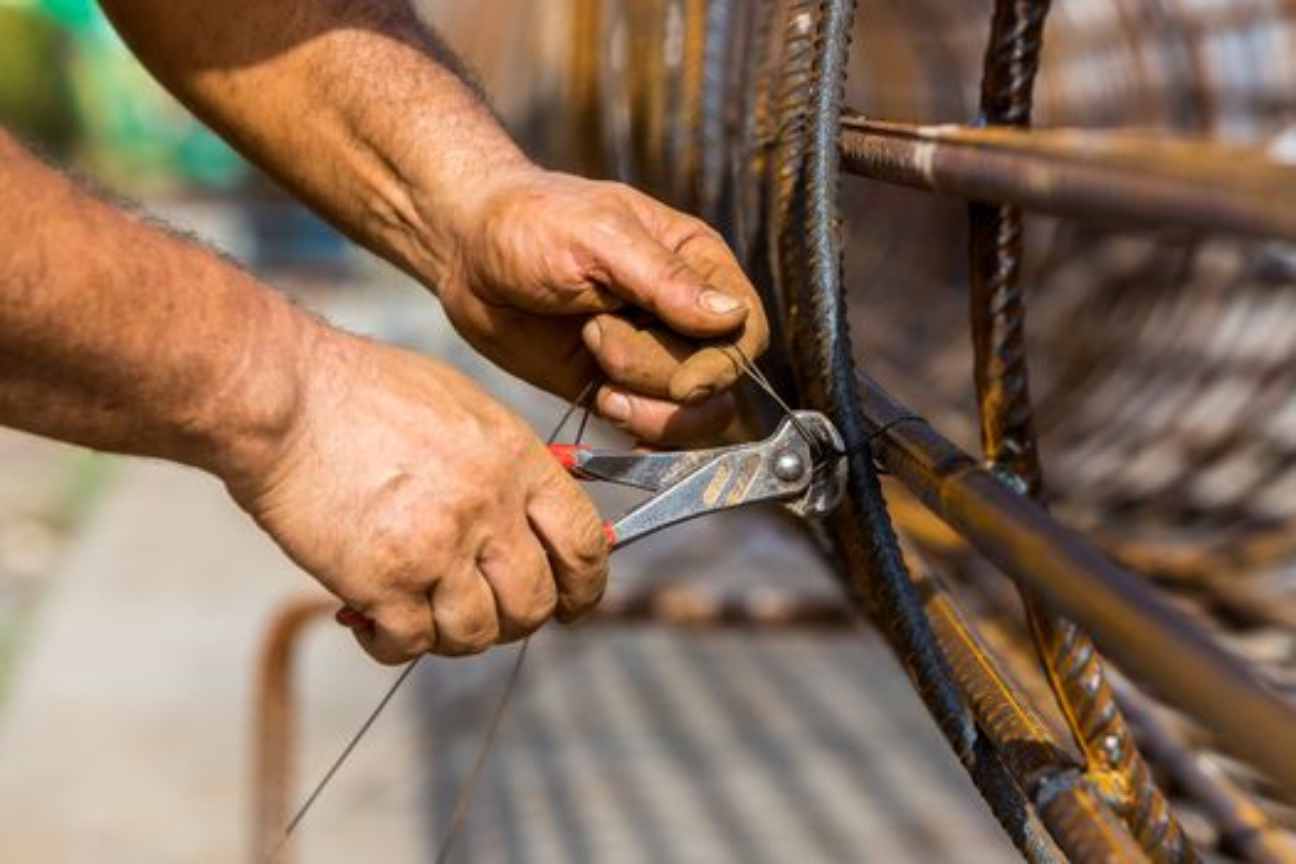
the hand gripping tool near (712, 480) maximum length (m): 0.21
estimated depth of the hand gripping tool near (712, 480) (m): 1.23
